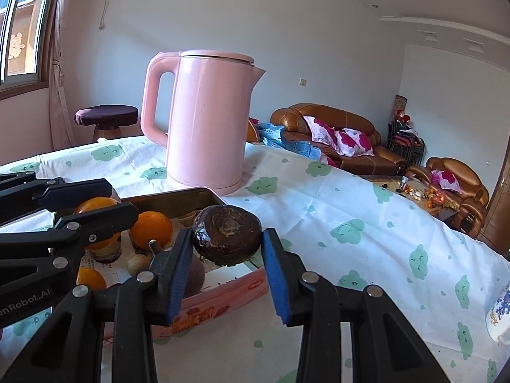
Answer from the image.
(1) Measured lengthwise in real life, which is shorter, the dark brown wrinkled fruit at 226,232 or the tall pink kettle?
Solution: the dark brown wrinkled fruit
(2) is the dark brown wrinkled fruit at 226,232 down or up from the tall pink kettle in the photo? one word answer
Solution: down
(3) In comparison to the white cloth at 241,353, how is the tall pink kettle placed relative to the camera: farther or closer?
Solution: farther
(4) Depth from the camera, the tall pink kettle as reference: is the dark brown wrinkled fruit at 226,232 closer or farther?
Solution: closer
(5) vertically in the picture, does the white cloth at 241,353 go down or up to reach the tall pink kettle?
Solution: up
